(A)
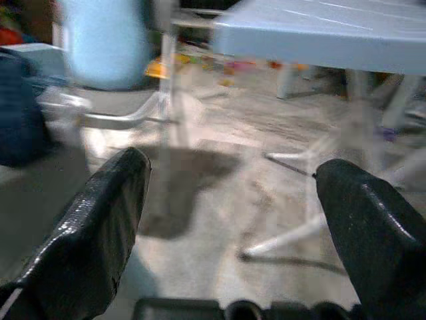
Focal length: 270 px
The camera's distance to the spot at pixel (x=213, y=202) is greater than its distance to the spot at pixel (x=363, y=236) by 99.4 cm.
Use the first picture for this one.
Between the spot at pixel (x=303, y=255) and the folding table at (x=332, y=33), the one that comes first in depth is the folding table at (x=332, y=33).
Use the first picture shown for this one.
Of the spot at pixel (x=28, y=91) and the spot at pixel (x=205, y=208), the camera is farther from the spot at pixel (x=205, y=208).
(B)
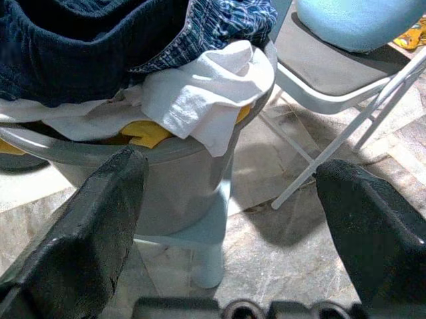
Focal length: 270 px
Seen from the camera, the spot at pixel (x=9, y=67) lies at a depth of 16.7 cm.
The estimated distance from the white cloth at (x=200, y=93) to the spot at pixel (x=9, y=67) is 12.2 cm.
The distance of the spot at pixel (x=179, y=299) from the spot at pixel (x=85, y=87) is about 16.1 cm.
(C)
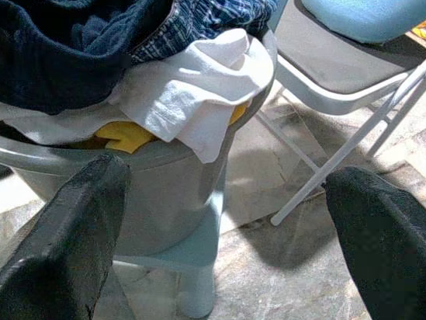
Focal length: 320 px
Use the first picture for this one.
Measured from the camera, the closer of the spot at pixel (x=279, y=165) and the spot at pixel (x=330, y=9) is the spot at pixel (x=330, y=9).
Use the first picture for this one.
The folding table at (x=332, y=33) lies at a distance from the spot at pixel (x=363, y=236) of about 35.8 cm.
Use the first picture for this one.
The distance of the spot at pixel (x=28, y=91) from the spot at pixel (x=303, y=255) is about 87.4 cm.
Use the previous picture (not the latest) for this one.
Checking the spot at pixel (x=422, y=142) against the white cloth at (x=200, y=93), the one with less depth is the white cloth at (x=200, y=93).
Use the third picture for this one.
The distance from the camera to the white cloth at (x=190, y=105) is 19.6 cm.
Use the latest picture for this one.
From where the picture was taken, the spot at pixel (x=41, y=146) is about 21.4 cm away.
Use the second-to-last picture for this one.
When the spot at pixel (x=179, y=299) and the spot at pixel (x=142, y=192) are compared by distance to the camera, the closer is the spot at pixel (x=179, y=299).
